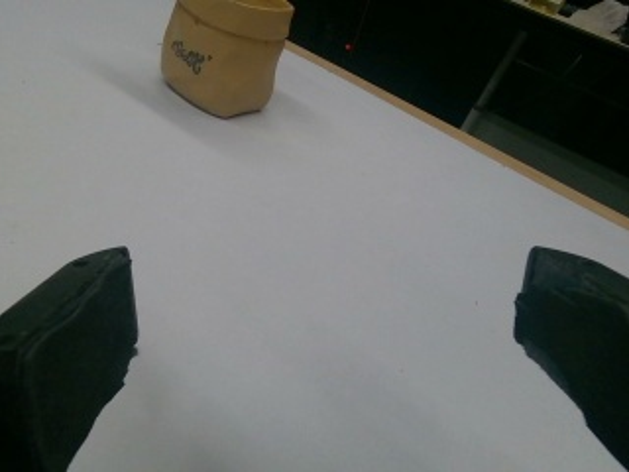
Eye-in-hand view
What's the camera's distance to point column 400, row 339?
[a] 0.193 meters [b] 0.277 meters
[a] 0.193 meters
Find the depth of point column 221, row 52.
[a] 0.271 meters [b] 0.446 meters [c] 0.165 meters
[a] 0.271 meters
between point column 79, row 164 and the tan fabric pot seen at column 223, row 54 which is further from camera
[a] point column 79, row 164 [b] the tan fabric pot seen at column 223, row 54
[b] the tan fabric pot seen at column 223, row 54
